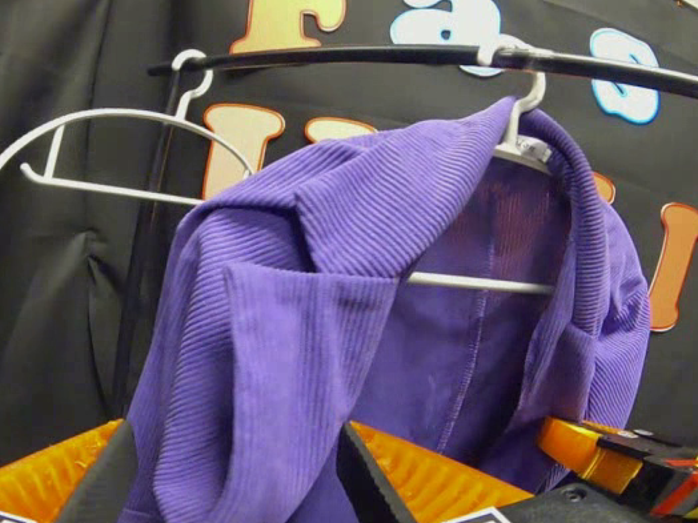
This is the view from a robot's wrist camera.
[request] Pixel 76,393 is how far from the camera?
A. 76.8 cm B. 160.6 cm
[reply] A
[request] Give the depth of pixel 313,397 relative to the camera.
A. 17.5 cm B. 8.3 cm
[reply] A
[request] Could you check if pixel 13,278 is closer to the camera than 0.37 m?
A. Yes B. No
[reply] B
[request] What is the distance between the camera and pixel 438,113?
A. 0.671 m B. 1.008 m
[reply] A
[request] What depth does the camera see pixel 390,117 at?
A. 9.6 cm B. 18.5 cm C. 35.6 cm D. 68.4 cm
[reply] D
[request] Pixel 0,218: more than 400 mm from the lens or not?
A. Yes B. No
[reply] A
